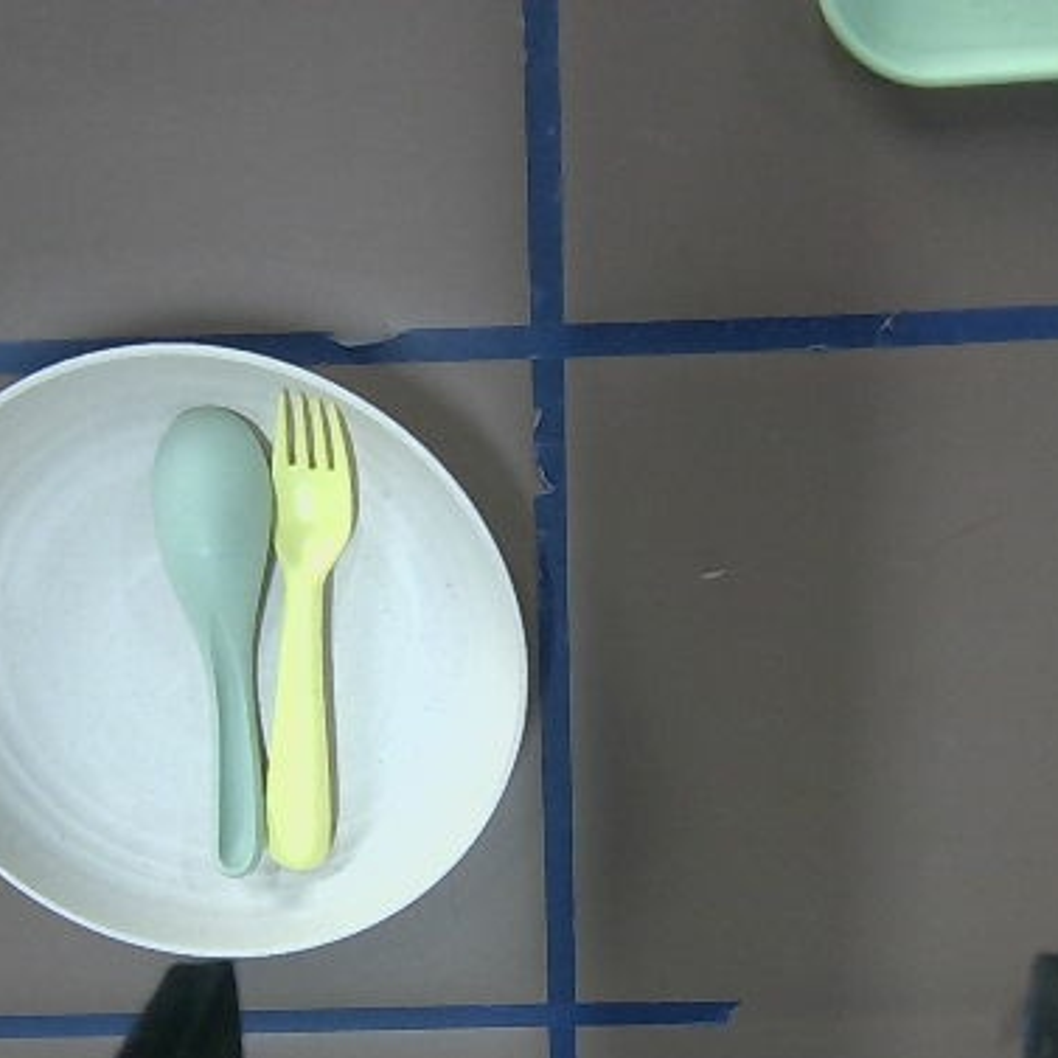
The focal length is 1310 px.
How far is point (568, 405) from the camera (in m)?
0.395
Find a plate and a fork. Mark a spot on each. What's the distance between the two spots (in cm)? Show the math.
Plate: at (37, 652), depth ≈ 42.4 cm
Fork: at (310, 450), depth ≈ 38.9 cm
Difference across the image ≈ 11.1 cm
Depth difference = 42.4 − 38.9 = 3.5 cm
Straight-line distance = √(difference across the image² + depth difference²) = √(11.1² + 3.5²) = 11.6 cm
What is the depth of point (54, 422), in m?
0.397
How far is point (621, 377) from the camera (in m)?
0.391
